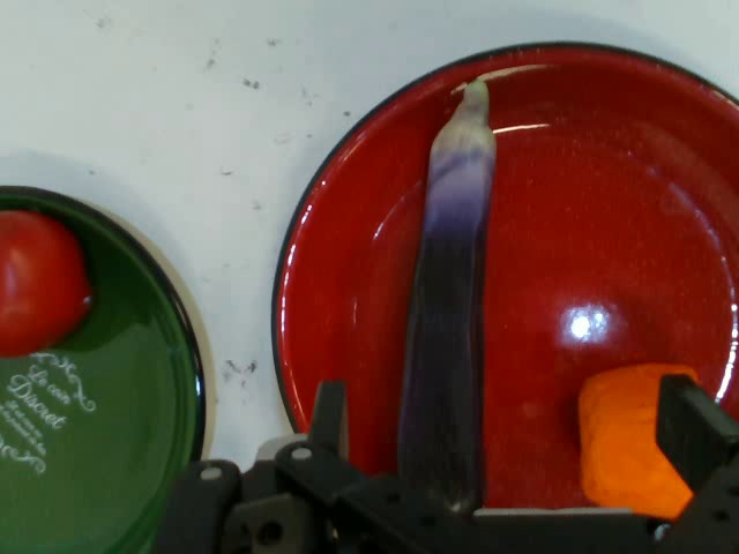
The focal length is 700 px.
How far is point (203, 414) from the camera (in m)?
0.337
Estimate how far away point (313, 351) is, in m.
0.339
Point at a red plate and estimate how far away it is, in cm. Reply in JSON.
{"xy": [346, 300], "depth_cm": 35.0}
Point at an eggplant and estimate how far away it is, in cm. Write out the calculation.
Pixel: (445, 346)
Edges: (411, 293), (482, 295)
Size in the image = √((482 - 411)² + (295 - 293)²) = 71 px
Actual size ≈ 3.2 cm
Depth = focal length · actual size / size in the image = 700 · 3.2 / 71 = 31.5 cm
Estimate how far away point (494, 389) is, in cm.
33.7
